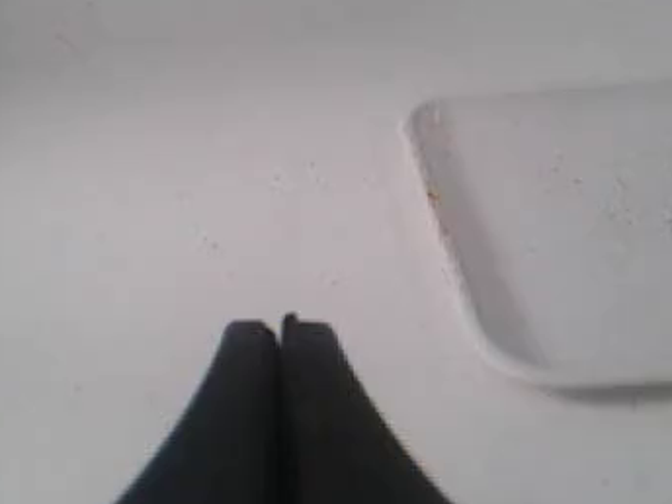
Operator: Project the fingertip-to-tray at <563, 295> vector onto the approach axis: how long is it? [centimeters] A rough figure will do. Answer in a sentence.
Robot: The remaining forward travel before the fingers are even with the tray at <563, 295> is 23cm.
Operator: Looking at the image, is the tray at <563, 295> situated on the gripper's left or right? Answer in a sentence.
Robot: In the photo, the tray at <563, 295> is found to the right of the gripper.
